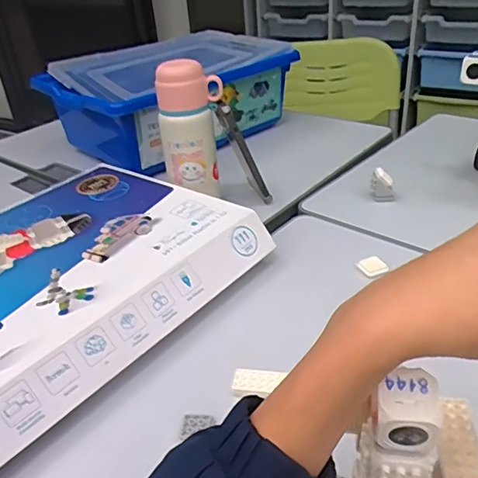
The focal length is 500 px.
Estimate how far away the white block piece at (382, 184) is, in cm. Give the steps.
Edge pixels: (379, 167), (383, 201)
Real span ≈ 4.9 cm
Span in pixels = sqrt((383 - 379)^2 + (201 - 167)^2) = 34 px
Depth = focal length * real span / span in pixels = 500 * 4.9 / 34 = 72.1 cm
